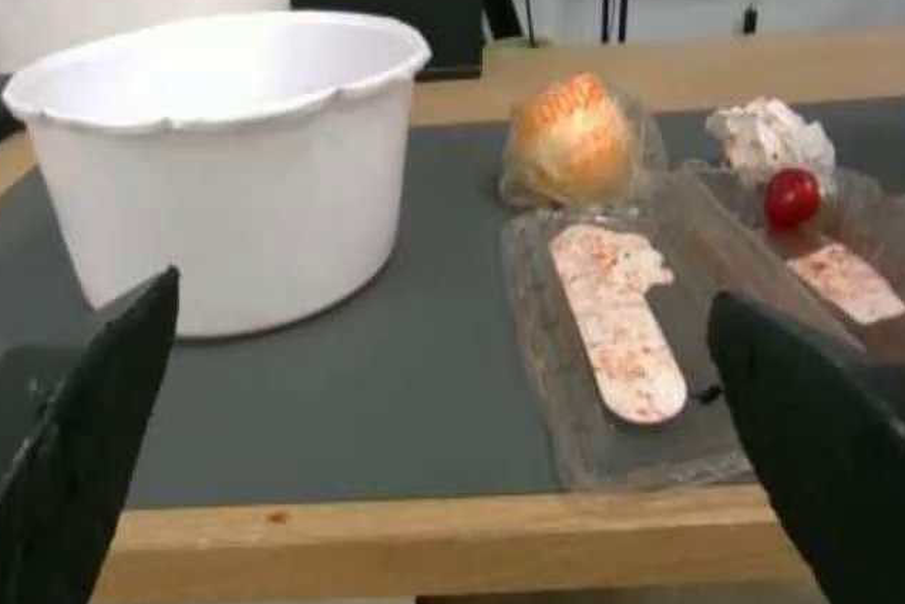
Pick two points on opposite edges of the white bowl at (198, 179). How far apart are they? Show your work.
Physical size ≈ 18.5 cm
Edges: (54, 210), (408, 136)
Size in pixels = √((408 − 54)² + (210 − 136)²) = 362 px
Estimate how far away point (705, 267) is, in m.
0.353
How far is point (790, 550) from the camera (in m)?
0.254
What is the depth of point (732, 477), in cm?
25.7
